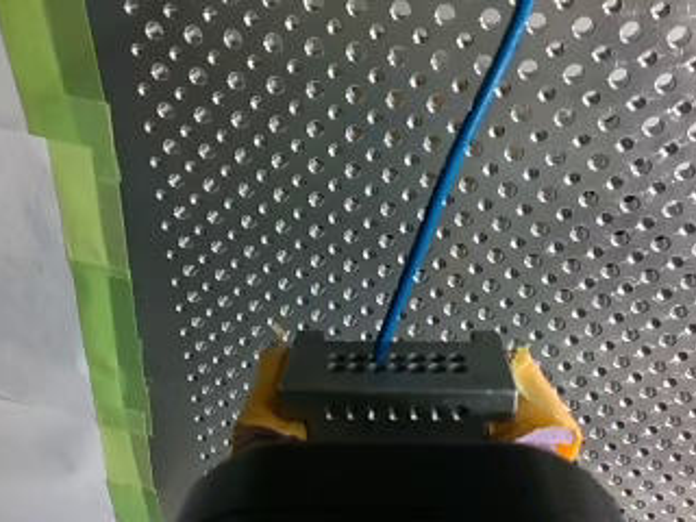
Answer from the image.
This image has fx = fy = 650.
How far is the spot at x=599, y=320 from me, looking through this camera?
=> approximately 358mm
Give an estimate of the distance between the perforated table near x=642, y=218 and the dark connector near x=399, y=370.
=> approximately 252mm
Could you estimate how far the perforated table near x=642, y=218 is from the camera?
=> approximately 323mm
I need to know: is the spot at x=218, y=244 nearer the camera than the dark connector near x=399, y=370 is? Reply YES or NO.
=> NO
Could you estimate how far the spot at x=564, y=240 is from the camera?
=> approximately 336mm
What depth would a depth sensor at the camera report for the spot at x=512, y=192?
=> approximately 332mm
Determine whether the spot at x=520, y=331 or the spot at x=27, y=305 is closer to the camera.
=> the spot at x=520, y=331
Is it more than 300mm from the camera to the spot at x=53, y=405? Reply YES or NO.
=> YES
